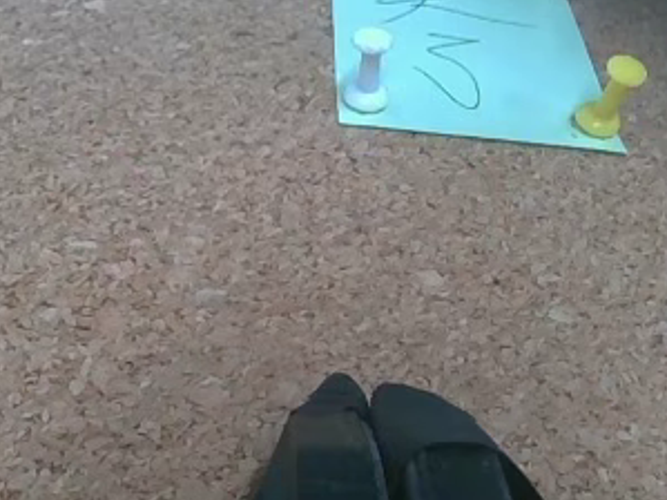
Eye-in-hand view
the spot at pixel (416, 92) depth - 6in
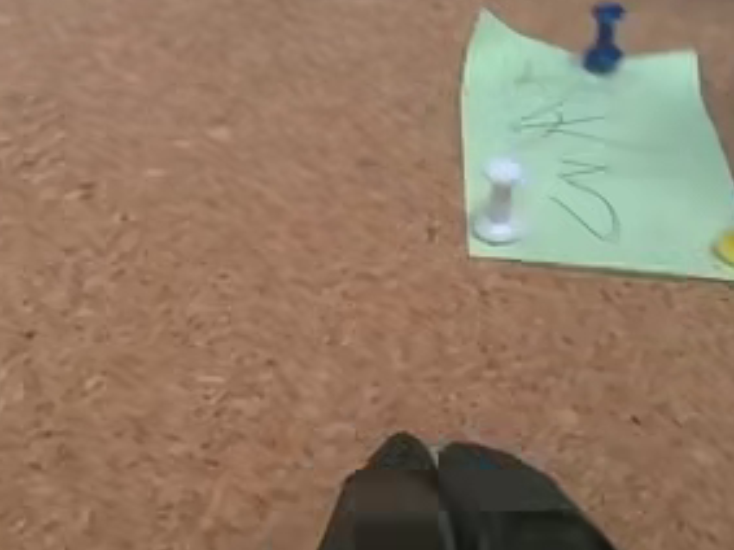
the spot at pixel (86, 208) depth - 7in
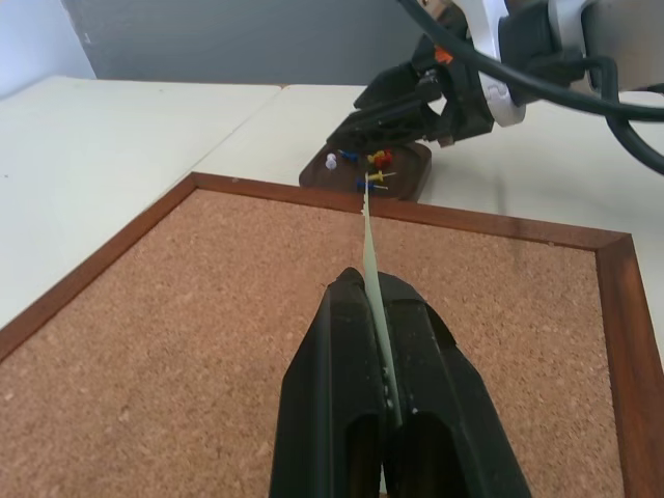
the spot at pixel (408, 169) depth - 12in
